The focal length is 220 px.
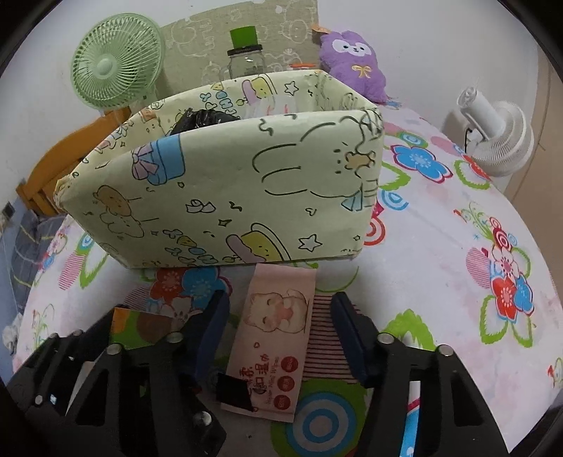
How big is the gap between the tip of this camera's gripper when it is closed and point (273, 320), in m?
0.02

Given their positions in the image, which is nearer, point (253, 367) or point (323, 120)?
point (323, 120)

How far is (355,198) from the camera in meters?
0.10

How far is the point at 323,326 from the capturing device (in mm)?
117

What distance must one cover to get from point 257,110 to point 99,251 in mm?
233

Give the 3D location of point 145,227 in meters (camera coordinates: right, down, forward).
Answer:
(-0.078, -0.008, 0.108)

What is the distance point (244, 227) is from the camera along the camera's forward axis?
11.3cm

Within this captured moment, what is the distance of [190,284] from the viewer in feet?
0.48

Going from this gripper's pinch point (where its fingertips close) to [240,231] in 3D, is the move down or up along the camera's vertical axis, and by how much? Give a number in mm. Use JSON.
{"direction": "up", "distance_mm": 42}

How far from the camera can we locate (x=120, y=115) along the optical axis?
417 mm

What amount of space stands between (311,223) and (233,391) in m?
0.10

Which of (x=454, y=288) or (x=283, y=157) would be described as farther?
(x=454, y=288)

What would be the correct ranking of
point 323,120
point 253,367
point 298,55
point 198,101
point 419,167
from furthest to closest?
1. point 298,55
2. point 419,167
3. point 198,101
4. point 253,367
5. point 323,120

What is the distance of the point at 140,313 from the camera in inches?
4.34

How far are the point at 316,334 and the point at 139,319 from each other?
10.8cm

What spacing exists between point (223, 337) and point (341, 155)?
11.7 centimetres

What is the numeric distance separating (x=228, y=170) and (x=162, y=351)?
77mm

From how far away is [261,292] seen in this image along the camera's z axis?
0.12m

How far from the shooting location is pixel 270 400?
0.290 ft

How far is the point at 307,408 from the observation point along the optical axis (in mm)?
88

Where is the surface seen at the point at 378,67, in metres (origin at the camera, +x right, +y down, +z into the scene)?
(0.272, -0.477, 0.406)

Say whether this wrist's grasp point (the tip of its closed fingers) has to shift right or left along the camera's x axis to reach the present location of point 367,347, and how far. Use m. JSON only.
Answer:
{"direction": "right", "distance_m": 0.032}

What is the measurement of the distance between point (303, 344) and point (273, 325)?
1.9cm

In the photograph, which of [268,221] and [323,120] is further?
[268,221]

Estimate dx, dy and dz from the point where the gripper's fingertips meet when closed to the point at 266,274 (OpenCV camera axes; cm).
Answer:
(-1.0, -1.6, 0.5)

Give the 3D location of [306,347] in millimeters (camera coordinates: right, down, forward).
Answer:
(14, 56, 103)

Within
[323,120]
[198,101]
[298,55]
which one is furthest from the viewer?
[298,55]
